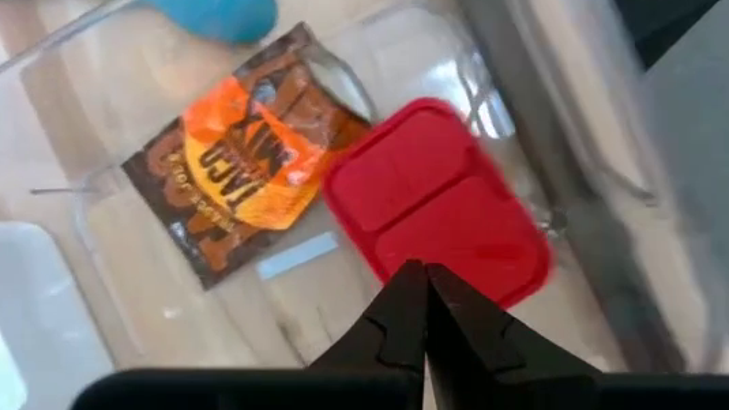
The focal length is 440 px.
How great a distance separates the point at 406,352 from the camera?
63 mm

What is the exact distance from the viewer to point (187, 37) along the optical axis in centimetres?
22.8

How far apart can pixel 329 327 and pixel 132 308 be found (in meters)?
0.111

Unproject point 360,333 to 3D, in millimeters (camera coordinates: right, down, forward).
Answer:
(-1, 20, 69)

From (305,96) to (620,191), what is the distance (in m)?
0.135

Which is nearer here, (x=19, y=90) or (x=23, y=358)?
(x=23, y=358)

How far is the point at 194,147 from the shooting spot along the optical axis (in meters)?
0.222

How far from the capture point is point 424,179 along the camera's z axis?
0.409 feet

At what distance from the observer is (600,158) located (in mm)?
178

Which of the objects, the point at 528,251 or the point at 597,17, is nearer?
the point at 528,251

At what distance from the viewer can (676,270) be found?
0.177 meters

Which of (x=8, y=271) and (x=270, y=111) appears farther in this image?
(x=8, y=271)

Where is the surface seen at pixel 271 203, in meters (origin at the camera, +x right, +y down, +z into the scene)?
(-0.044, -0.001, 0.214)

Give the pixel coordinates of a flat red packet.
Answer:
[440,217]

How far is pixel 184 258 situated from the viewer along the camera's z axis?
0.779 feet

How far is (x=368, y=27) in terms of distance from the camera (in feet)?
0.680

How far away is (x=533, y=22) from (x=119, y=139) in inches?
8.39

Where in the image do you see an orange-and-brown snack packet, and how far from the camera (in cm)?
(243, 162), 21.5 cm
